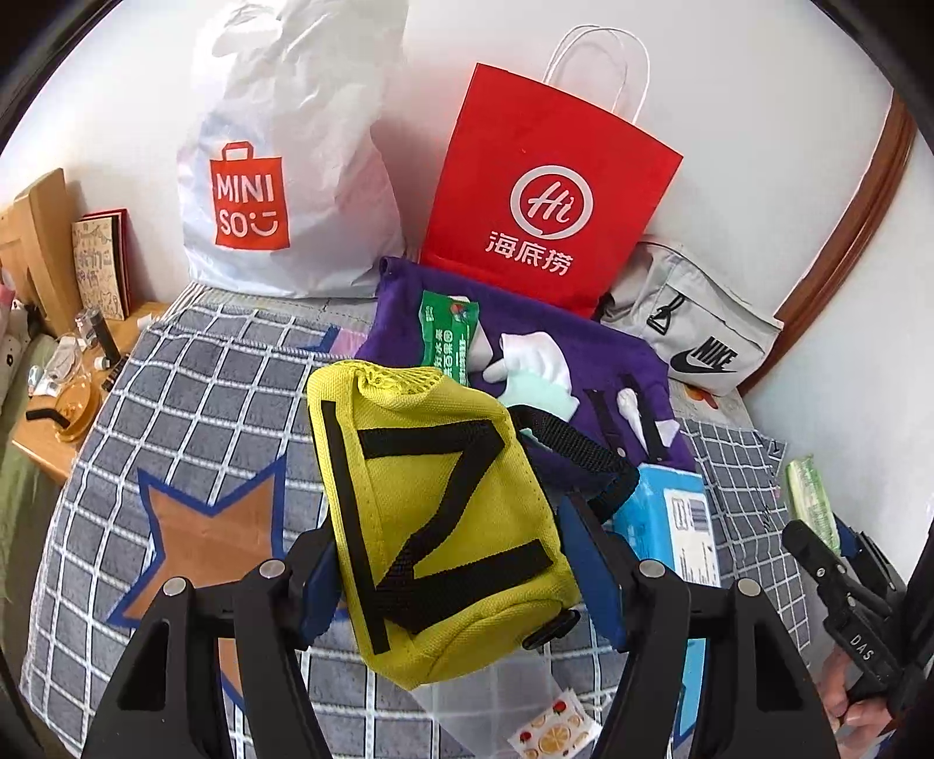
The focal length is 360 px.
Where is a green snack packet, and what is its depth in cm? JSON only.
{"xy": [449, 322], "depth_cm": 31.8}
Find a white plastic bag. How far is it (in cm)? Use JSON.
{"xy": [286, 198], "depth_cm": 22.7}
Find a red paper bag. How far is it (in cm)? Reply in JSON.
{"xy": [549, 191], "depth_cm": 30.3}
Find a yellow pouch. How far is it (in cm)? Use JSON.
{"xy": [455, 567], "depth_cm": 10.6}
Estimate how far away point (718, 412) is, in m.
0.474
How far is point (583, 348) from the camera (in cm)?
42.7
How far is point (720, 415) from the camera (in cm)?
47.1
